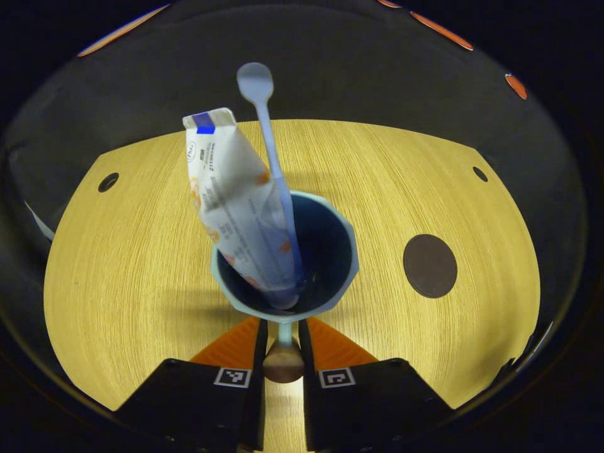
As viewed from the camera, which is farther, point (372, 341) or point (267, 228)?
point (372, 341)

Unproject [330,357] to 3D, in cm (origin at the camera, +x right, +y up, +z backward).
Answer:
(1.7, -7.6, -8.2)

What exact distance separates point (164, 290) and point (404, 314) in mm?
304

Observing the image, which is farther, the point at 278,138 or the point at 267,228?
the point at 278,138

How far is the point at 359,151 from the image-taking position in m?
0.351

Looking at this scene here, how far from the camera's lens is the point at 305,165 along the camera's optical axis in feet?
1.055

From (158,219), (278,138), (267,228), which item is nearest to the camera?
(267,228)

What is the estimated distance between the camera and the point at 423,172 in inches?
13.59

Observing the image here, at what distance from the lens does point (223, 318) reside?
0.631 feet

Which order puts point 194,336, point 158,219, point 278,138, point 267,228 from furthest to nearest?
point 278,138
point 158,219
point 194,336
point 267,228

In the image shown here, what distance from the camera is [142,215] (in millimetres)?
250

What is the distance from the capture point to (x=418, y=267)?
0.775 ft

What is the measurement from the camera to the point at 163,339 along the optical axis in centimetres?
16.5

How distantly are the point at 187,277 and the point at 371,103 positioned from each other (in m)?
0.492

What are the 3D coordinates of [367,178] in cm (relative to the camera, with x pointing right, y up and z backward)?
(11.1, 8.9, -31.5)

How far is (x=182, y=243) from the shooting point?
236 millimetres

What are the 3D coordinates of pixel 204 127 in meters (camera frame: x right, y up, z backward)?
(-0.039, 0.047, -0.066)

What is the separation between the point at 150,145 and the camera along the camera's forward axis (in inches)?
13.38

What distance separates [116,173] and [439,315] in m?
0.678

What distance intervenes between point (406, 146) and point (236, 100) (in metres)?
0.379

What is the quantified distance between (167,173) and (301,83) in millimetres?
317

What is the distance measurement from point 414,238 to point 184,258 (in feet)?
1.046

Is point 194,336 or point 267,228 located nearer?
point 267,228
